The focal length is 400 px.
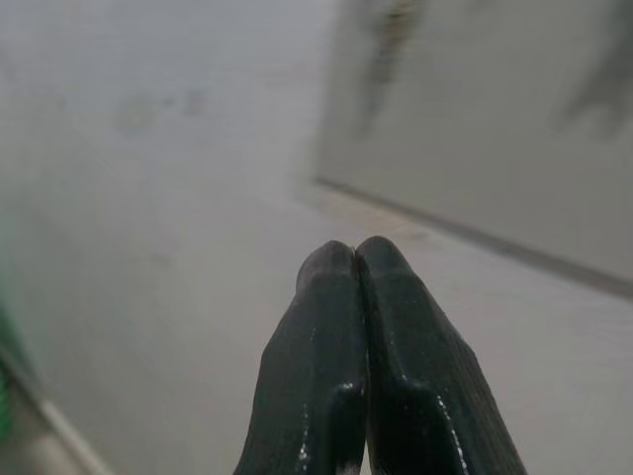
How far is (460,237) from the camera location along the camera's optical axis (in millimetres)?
258

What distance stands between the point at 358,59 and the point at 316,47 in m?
0.036

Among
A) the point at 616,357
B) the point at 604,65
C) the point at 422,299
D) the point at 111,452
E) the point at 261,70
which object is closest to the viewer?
the point at 422,299

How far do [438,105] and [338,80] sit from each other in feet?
0.239

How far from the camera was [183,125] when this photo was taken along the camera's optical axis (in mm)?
381

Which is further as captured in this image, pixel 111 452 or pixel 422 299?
pixel 111 452

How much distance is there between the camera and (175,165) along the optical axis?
1.332 ft

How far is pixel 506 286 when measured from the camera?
25.0 centimetres

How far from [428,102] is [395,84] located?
0.082 feet

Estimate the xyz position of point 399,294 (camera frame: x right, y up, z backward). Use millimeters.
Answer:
(15, -11, -71)

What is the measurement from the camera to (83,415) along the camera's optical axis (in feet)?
2.771

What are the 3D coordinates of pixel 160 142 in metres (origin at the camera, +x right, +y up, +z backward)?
(-0.157, 0.091, -0.409)

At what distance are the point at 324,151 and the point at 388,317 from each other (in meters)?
0.243

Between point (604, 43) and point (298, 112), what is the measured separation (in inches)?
7.37

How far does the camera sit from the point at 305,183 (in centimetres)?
31.8

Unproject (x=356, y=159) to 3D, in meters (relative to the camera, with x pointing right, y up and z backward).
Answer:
(0.029, 0.051, -0.285)

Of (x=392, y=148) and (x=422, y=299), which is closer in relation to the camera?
(x=422, y=299)

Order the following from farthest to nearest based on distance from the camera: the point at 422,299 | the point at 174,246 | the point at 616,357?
the point at 174,246
the point at 616,357
the point at 422,299

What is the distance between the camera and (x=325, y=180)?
0.306 meters

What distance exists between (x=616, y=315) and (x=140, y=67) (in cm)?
43.2

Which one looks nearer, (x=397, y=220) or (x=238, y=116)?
(x=397, y=220)

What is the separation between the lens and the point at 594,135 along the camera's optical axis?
0.199 meters

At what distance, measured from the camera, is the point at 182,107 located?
1.229 feet
